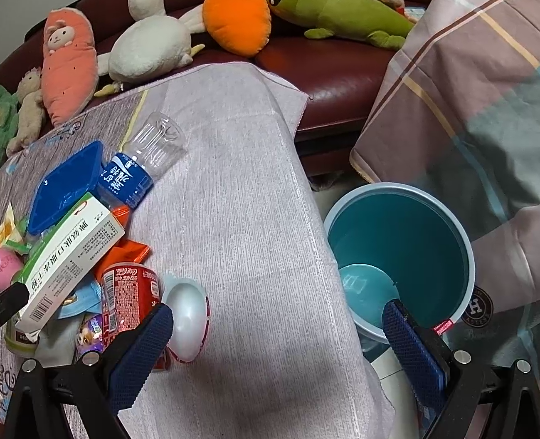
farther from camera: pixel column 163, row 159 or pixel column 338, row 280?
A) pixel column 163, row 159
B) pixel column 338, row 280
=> A)
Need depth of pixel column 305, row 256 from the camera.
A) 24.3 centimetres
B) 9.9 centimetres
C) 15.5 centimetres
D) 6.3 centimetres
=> A)
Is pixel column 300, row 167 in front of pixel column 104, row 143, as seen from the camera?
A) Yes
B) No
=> A)
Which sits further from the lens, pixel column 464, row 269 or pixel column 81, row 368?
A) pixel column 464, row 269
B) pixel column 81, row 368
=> A)
